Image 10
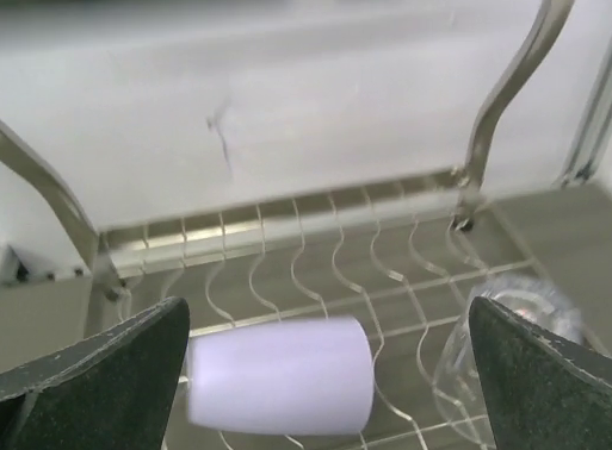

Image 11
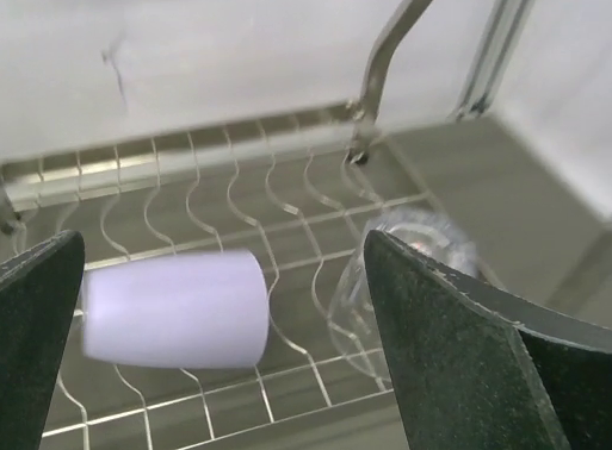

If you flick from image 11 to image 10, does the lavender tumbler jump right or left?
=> right
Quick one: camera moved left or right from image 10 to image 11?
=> right
